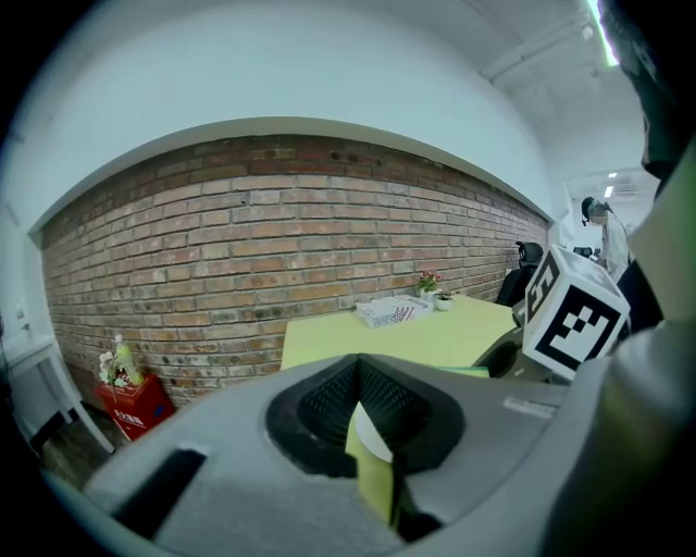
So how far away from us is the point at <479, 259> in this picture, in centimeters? Its depth is about 88 centimeters.
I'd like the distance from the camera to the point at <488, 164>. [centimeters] Estimated at 67 centimeters.
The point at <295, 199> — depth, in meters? Depth: 0.54 meters.
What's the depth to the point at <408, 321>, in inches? The camera is 20 inches from the point at <408, 321>.
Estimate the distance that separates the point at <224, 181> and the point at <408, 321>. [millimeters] They're about 805 millimeters apart.
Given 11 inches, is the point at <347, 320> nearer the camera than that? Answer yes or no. no
